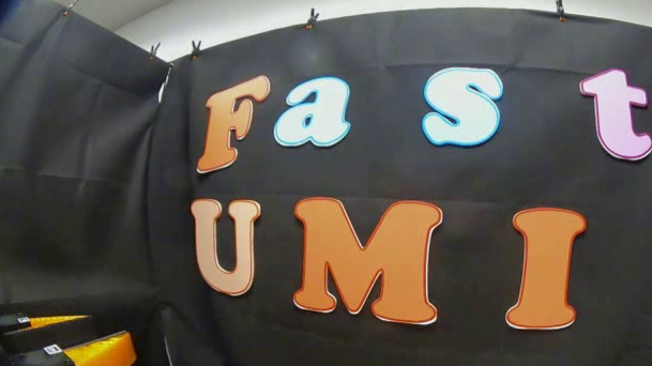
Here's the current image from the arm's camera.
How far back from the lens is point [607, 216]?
roughly 53.6 cm
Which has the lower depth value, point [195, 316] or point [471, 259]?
point [471, 259]
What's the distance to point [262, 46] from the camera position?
roughly 102.5 cm
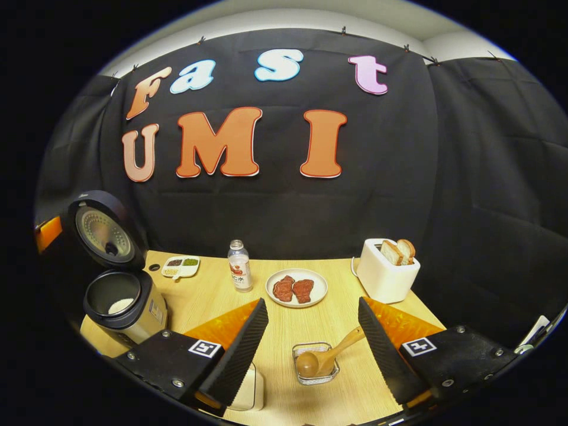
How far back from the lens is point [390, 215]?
roughly 69.9 cm
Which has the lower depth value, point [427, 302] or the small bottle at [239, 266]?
the small bottle at [239, 266]
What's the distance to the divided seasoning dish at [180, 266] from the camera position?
roughly 62.7 cm
